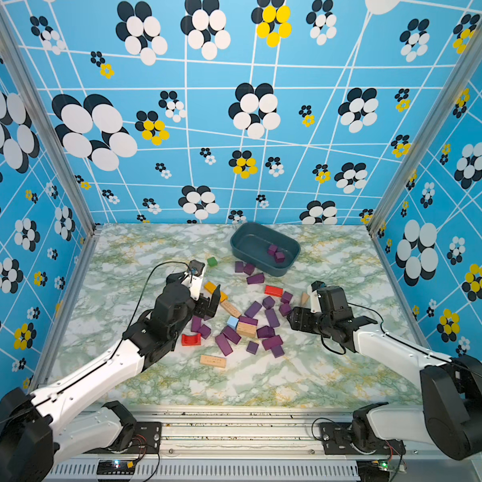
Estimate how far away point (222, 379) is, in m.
0.85
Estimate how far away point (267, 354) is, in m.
0.89
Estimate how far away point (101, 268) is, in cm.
110.2
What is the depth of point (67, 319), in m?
0.99
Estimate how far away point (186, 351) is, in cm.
90.1
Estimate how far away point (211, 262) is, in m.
1.12
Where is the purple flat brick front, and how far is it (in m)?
(268, 343), 0.917 m
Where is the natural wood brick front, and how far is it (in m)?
(208, 360), 0.871 m
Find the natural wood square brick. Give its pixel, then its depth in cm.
(243, 329), 91.8 cm
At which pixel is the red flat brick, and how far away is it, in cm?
(276, 291), 101.4 cm
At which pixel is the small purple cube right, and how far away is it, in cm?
(277, 351), 89.4 cm
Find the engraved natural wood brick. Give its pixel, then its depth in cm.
(231, 309), 97.6 cm
